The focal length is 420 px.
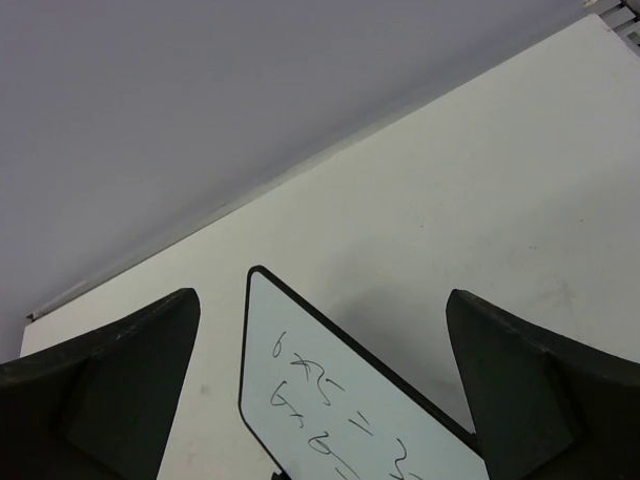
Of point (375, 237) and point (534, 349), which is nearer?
point (534, 349)

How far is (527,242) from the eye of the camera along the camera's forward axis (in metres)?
0.41

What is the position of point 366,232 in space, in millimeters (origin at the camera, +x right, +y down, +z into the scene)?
(58, -9, 519)

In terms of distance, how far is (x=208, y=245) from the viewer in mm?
661

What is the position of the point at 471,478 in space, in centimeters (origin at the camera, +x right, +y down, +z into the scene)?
(9.1, 14.3, 24.5)

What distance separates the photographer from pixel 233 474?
0.48 m

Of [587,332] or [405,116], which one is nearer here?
[587,332]

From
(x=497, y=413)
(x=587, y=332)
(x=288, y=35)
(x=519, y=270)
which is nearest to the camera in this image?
(x=497, y=413)

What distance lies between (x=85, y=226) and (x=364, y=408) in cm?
58.5

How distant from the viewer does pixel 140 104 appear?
0.50 meters

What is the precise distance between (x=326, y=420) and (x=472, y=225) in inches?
10.07

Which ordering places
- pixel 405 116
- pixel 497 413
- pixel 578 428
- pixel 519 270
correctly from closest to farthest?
pixel 578 428 < pixel 497 413 < pixel 519 270 < pixel 405 116

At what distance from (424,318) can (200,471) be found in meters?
0.34

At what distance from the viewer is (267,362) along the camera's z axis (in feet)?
1.33

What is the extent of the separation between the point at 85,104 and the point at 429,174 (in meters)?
0.42

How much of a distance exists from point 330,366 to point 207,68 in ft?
1.18

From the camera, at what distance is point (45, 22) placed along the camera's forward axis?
0.40 m

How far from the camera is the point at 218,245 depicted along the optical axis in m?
0.65

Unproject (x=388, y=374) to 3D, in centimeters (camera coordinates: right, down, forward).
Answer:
(4.7, 9.2, 28.3)

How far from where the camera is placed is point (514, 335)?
3.74 inches

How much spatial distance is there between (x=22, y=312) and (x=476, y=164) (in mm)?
942

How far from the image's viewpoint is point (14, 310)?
868 mm
